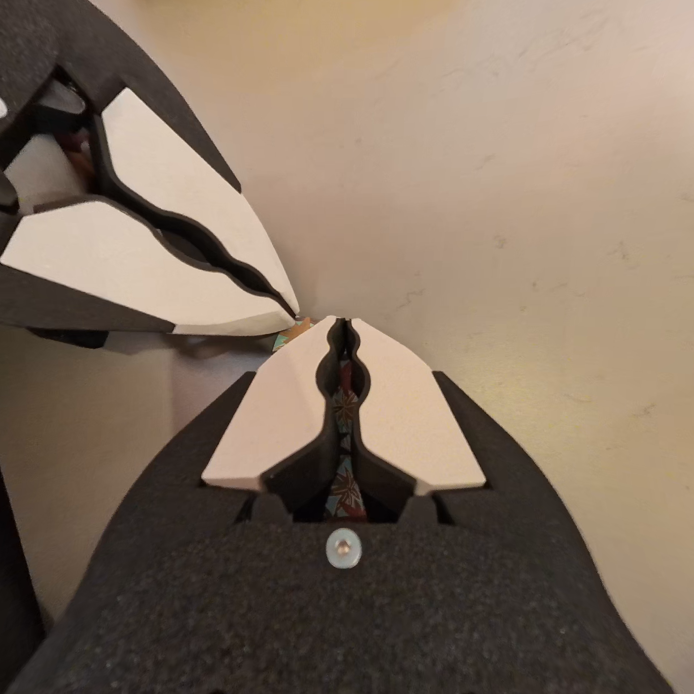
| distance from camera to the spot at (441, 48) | 17 cm |
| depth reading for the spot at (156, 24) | 18 cm |
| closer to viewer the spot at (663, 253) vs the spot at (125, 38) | the spot at (125, 38) |
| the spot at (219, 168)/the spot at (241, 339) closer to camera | the spot at (219, 168) |
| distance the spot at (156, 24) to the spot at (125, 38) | 16 cm |
